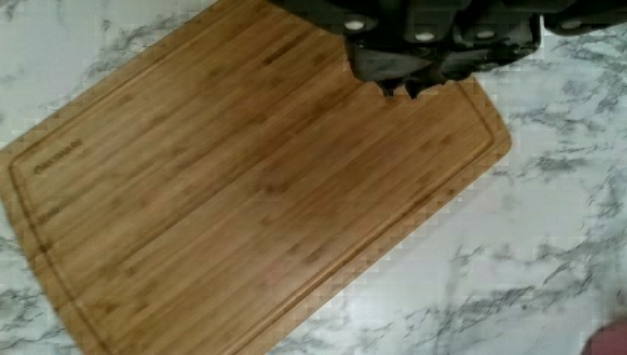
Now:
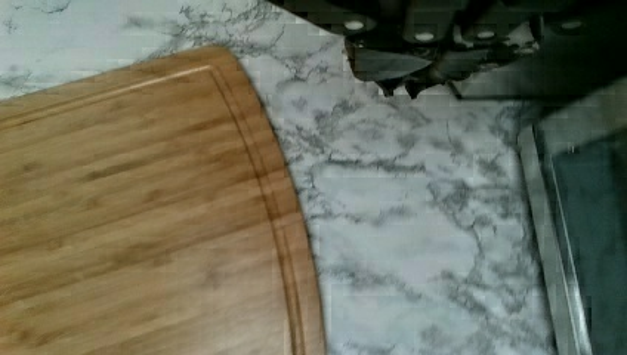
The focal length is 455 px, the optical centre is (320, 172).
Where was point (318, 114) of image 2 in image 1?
out of view
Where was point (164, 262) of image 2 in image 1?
[350, 101]
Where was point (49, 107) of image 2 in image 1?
[209, 24]
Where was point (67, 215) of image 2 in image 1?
[261, 95]
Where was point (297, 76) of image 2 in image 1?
out of view
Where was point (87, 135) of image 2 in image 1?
[249, 33]
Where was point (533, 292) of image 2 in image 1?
out of view
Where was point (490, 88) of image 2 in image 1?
out of view
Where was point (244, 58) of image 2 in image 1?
out of view
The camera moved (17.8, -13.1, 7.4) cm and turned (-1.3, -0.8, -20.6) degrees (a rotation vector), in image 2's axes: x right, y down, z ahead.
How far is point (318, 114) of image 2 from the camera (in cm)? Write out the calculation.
Same point in image 1: out of view, so can't triangulate
Depth ≈ 40.4 cm
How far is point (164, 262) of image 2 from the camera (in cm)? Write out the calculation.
Same point in image 1: (350, 101)
Lens distortion: small
Without the rotation = (350, 101) rotated by (1.3, 0.8, 20.6) degrees = (381, 107)
Parallax in x = 381 − 164 = 217 px
Pixels from centre = 381 − 320 = 61 px
Depth = (focal length × move right − pixels from centre × move ahead) / parallax = (455 × 17.8 − 61 × 7.4) / 217 = (8099 − 451.4) / 217 = 7647.6 / 217 = 35.2 cm
